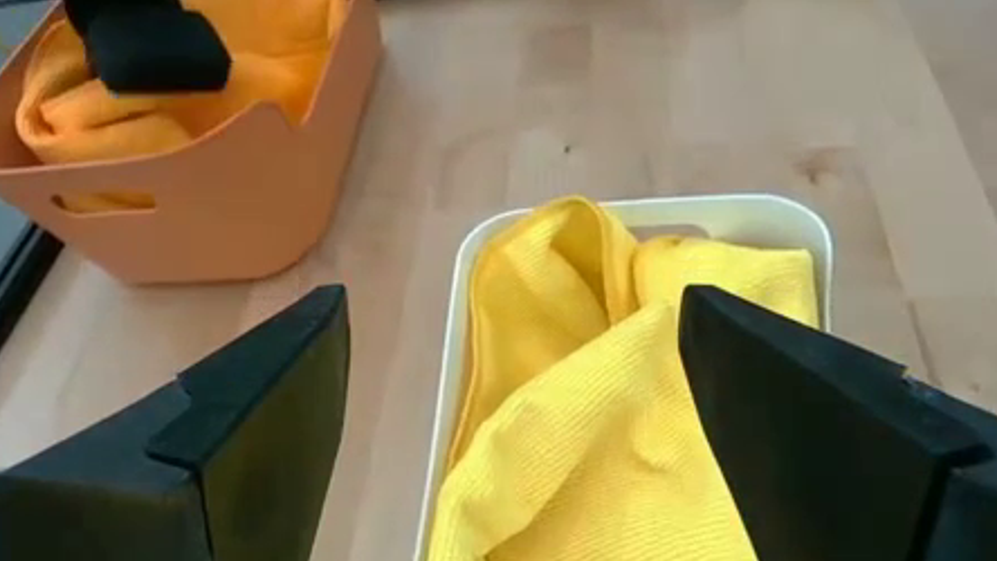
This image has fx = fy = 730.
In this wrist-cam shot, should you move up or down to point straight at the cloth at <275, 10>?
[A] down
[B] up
B
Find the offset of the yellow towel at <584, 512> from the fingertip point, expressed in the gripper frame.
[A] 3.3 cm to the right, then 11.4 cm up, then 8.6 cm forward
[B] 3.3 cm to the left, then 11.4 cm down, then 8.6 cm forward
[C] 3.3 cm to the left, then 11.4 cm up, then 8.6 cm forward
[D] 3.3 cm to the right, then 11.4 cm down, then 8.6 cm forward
D
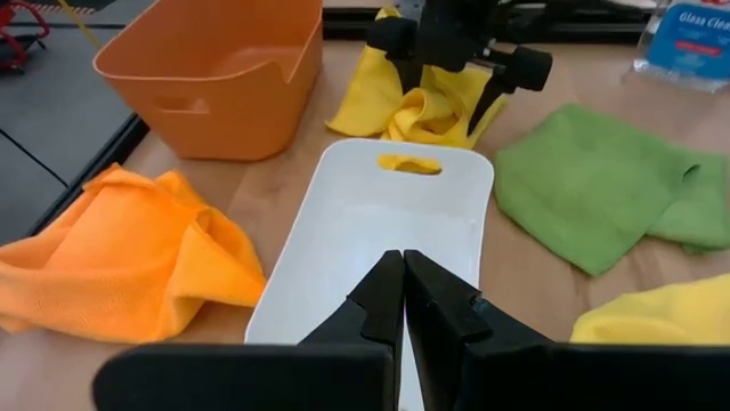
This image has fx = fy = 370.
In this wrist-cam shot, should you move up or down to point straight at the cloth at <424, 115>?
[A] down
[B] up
B
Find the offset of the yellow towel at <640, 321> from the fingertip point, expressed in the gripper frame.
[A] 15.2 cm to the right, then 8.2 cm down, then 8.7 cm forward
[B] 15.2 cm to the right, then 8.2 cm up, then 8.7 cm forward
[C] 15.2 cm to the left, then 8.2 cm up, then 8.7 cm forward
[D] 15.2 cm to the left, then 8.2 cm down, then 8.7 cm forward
A
